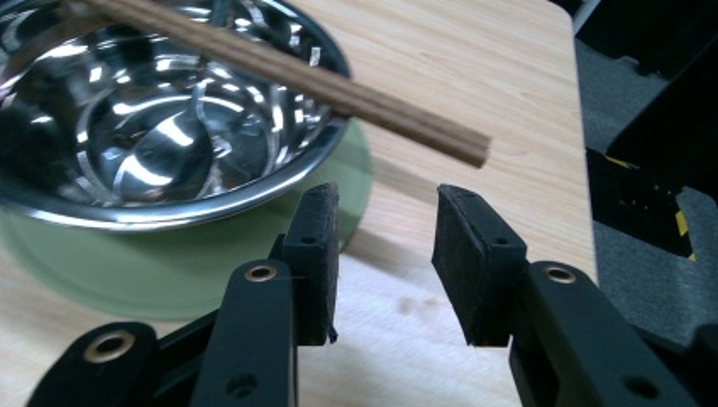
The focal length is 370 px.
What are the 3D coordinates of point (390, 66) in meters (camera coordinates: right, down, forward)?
(0.022, -0.092, 0.249)

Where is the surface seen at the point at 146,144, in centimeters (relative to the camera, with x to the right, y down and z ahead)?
(-8.9, -2.4, 15.3)

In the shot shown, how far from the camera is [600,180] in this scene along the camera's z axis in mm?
1200

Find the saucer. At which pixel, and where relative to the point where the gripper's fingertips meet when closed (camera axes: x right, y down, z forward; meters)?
(127, 273), offset (-0.094, 0.020, 0.023)

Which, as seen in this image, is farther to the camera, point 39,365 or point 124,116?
point 124,116

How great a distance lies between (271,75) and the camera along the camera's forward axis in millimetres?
138

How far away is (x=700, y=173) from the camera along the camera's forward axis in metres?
1.071

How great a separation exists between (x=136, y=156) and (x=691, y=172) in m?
1.411

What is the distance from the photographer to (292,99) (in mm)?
169

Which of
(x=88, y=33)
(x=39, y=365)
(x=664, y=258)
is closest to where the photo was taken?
(x=39, y=365)

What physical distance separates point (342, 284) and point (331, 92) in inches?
3.05

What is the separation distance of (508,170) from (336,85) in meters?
0.129

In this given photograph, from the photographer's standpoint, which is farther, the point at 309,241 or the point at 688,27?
the point at 688,27

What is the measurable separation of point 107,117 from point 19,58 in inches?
1.28

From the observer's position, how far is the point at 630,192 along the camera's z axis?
45.65 inches

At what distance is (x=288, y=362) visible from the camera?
51 mm

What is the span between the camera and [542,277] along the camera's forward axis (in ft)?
0.227

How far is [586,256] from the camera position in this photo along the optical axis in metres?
0.191
